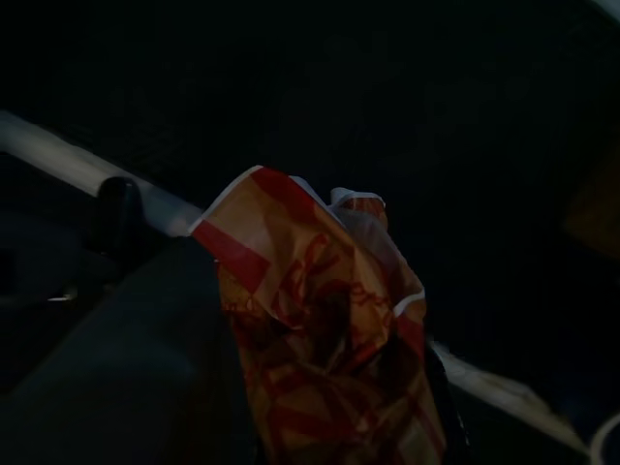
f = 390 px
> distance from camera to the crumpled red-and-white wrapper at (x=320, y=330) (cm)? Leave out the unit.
6.8
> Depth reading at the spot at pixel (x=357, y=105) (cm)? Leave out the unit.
59.7
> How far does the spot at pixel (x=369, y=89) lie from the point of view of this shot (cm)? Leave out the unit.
59.5
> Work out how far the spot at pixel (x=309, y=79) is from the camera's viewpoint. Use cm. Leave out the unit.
59.1
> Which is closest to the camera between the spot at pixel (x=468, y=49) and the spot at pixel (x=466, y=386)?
spot at pixel (x=468, y=49)
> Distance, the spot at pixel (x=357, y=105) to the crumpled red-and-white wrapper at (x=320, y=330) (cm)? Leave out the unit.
57.2
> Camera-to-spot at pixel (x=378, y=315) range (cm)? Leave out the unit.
6.4
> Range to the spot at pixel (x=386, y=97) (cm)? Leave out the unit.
59.6
